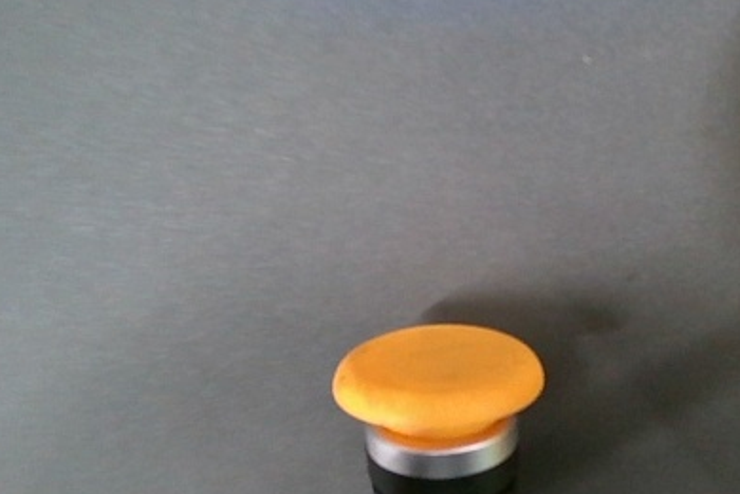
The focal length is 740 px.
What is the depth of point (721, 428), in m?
0.16
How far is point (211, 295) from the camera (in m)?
0.16
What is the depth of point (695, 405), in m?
0.16
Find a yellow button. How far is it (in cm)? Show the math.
Location: (431, 384)
Edge pixels: (333, 385), (541, 385)
Apparent size = 541 - 333 = 208 px
Physical size ≈ 3.8 cm
Depth = focal length · physical size / apparent size = 740 · 3.8 / 208 = 13.5 cm
